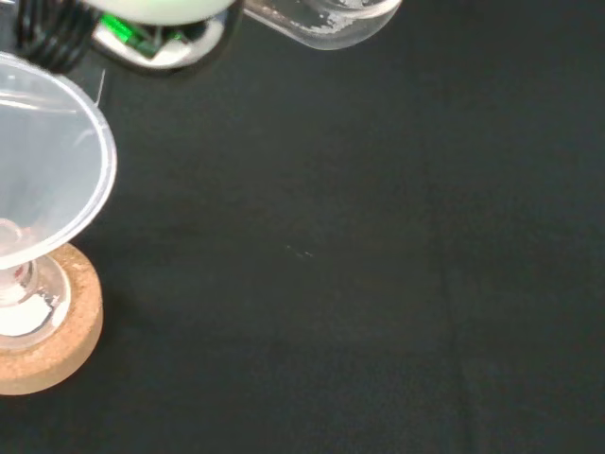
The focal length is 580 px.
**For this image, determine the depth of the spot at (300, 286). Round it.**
37 cm.

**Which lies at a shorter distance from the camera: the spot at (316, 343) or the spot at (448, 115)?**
The spot at (316, 343).

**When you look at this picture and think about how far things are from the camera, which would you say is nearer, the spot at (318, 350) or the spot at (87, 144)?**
The spot at (87, 144).

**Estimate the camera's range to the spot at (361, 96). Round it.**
46 cm.

